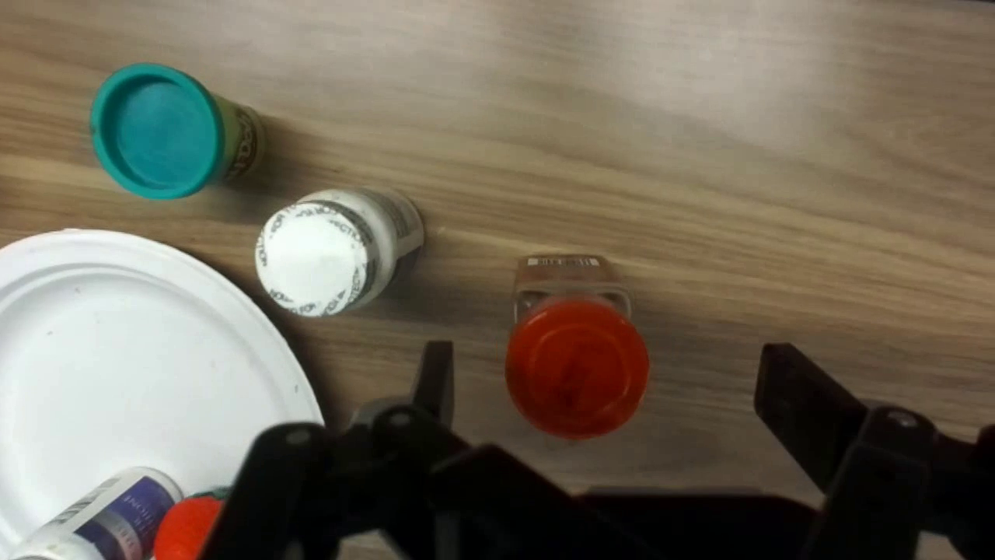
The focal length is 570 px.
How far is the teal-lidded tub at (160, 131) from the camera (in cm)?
22.7
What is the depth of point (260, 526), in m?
0.086
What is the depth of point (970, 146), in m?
0.247
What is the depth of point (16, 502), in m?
0.310
